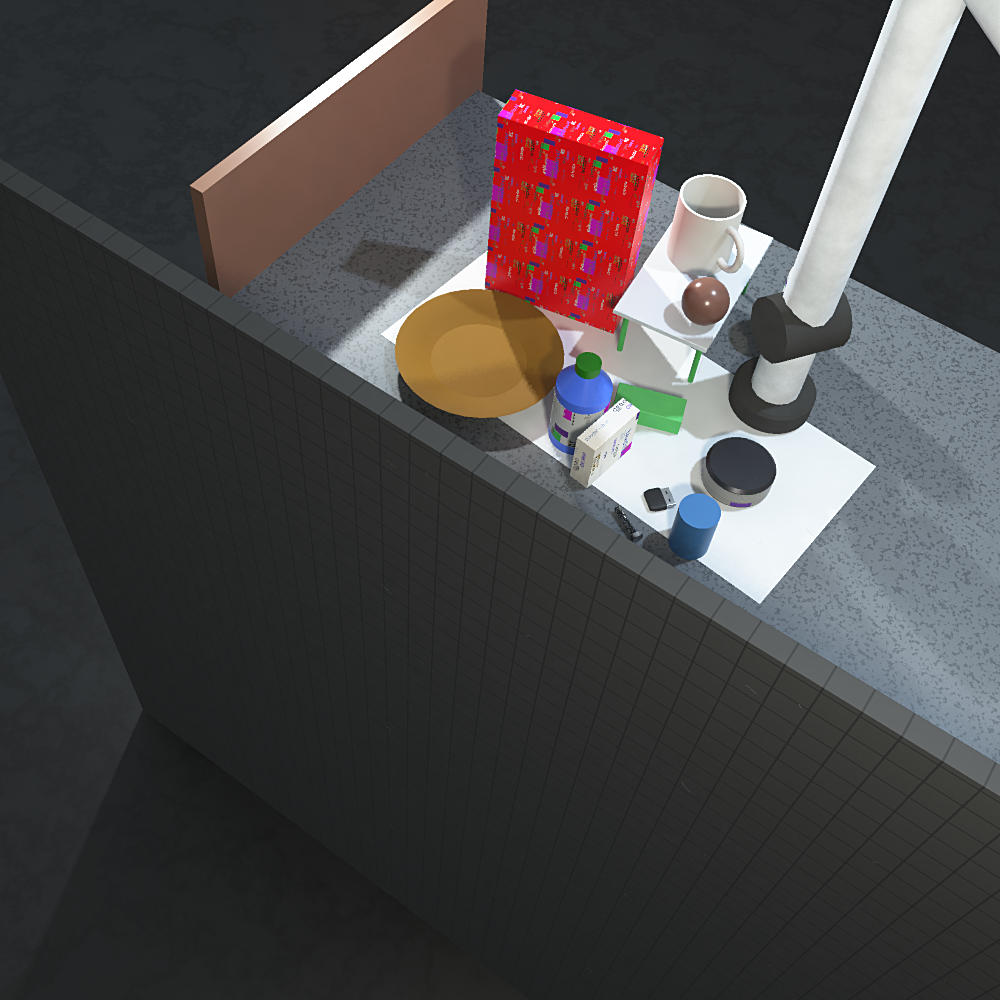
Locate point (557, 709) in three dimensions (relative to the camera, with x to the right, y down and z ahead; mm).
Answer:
(50, 183, 1056)

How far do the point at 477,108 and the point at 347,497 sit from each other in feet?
3.315

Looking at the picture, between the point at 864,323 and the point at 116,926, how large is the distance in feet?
4.615

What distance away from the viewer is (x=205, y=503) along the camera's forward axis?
4.005 feet

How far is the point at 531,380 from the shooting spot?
1.527 metres

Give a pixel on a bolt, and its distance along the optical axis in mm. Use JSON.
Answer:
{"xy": [629, 526], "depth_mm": 1411}

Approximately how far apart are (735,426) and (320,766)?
709 mm

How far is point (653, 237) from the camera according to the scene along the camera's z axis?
170.0cm

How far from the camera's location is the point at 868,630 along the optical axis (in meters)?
1.366

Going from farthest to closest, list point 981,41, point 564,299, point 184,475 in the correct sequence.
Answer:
point 981,41, point 564,299, point 184,475

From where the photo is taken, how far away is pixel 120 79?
2.950 meters

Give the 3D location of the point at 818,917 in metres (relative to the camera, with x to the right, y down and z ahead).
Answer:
(0.271, 0.355, 1.030)

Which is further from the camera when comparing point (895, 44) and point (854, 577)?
point (854, 577)

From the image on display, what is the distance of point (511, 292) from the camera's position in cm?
160.9

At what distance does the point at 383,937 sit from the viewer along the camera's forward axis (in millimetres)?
1857

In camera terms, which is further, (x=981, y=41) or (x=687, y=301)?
(x=981, y=41)

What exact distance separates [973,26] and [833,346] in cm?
237.5

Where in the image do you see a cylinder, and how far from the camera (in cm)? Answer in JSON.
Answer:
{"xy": [694, 526], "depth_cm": 134.8}

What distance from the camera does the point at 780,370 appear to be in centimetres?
144.8
